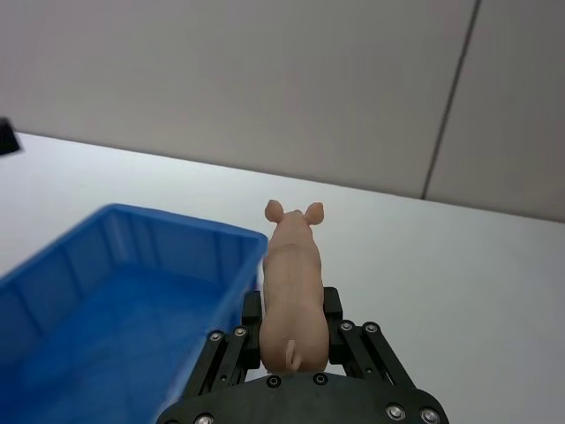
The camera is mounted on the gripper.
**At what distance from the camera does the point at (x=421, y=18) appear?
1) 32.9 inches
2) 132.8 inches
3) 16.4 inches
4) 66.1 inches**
3)

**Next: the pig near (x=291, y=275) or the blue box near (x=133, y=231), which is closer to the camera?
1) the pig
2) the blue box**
1)

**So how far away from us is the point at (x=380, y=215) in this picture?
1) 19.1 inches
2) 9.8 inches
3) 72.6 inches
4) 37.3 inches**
1)

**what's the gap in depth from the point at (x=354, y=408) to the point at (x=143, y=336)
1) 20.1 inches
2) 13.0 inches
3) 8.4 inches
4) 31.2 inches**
3)

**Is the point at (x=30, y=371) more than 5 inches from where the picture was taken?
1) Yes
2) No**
1)

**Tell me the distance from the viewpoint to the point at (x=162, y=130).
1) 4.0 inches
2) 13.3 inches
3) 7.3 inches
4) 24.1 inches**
4)

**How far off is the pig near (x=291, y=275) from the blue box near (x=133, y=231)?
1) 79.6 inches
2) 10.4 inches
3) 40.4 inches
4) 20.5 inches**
2)

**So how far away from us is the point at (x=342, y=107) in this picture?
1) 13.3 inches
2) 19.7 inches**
2)

